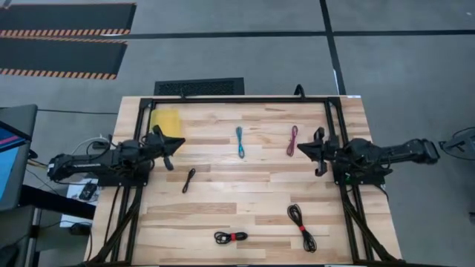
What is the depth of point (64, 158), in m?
0.83
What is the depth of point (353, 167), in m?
0.90
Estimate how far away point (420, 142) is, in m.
0.82
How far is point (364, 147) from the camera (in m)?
0.76
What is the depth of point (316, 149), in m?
0.82
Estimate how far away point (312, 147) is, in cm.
85.8
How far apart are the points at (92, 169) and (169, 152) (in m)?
0.31
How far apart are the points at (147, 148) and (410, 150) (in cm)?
93.4
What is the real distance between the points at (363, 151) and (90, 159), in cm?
93.4
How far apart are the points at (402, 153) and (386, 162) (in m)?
0.08
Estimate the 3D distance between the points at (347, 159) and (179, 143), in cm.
61.5
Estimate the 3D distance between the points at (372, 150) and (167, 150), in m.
0.74
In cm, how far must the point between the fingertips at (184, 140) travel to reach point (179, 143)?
2.6
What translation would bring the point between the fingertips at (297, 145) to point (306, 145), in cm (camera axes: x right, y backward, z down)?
3.2, -0.2, 0.0
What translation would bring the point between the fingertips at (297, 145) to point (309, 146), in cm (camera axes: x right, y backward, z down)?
4.7, -0.7, 0.3
